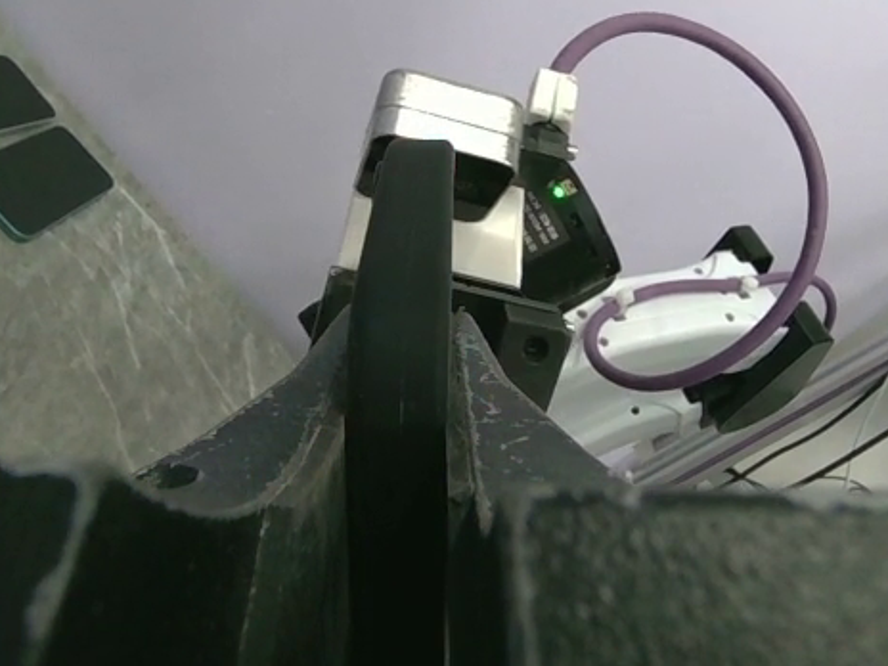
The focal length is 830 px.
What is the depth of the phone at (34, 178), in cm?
67.7
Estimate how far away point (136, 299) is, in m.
0.678
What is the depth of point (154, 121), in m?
0.808
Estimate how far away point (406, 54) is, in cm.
76.9
